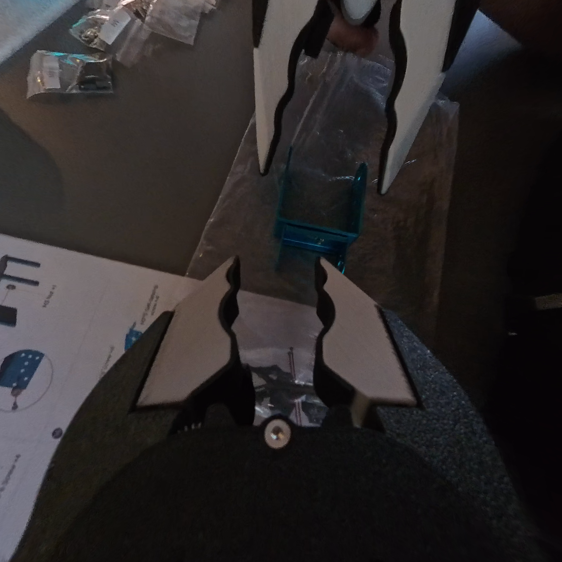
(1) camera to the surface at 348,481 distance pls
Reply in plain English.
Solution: The depth of the surface at 348,481 is 45 millimetres.
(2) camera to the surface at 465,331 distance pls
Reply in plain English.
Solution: The depth of the surface at 465,331 is 169 millimetres.
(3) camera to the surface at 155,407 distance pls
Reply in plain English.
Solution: The depth of the surface at 155,407 is 61 millimetres.
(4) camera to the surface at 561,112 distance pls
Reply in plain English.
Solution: The depth of the surface at 561,112 is 233 millimetres.
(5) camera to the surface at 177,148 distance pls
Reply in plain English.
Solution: The depth of the surface at 177,148 is 182 millimetres.
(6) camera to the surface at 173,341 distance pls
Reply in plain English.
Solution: The depth of the surface at 173,341 is 79 millimetres.
